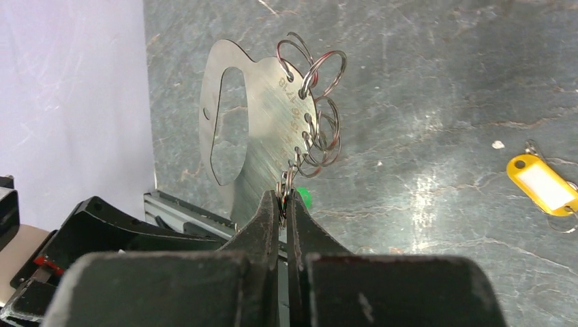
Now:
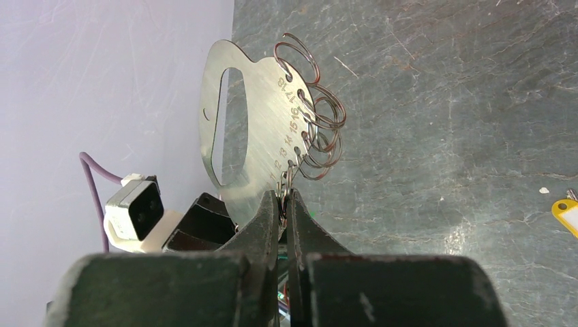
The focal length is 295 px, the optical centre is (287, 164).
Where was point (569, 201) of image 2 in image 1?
[528, 158]
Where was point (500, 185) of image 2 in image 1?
[446, 142]
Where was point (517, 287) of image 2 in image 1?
hidden
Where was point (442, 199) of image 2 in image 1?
[379, 164]
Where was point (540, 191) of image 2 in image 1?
[494, 145]
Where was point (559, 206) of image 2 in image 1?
[515, 164]
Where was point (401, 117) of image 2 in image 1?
[329, 62]
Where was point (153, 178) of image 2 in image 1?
moved
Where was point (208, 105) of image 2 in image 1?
moved
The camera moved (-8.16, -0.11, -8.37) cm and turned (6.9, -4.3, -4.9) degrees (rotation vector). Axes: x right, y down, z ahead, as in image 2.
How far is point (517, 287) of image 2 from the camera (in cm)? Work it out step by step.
In image 1: hidden, so can't triangulate
Depth ≈ 30.5 cm
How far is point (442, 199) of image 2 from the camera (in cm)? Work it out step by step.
In image 1: (379, 164)
Lens distortion: small
Without the rotation = (379, 164) rotated by (-6.9, 4.3, 4.9) degrees = (403, 209)
Disparity in x = 403 - 442 = -39 px
Pixels from centre = 403 - 287 = 116 px
Depth = (focal length · move right - pixels from centre · move ahead) / disparity = (295 · (-8.16) - 116 · (-8.37)) / (-39) = (-2407.2 - (-970.92)) / (-39) = -1436.28 / (-39) = 36.8 cm
